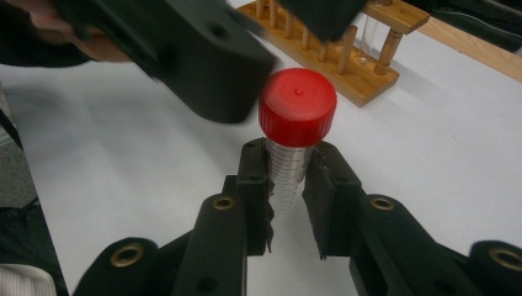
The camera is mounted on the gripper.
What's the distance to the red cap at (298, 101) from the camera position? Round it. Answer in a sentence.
Seen from the camera, the red cap at (298, 101) lies at a depth of 2 inches.

